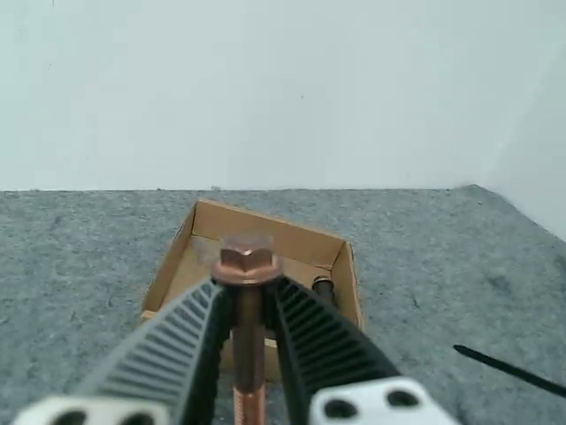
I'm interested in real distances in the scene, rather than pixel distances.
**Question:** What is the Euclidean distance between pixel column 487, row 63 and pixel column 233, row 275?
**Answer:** 699 mm.

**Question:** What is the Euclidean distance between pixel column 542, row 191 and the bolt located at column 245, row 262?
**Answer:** 831 mm.

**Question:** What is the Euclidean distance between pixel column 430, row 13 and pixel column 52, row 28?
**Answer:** 495 mm.

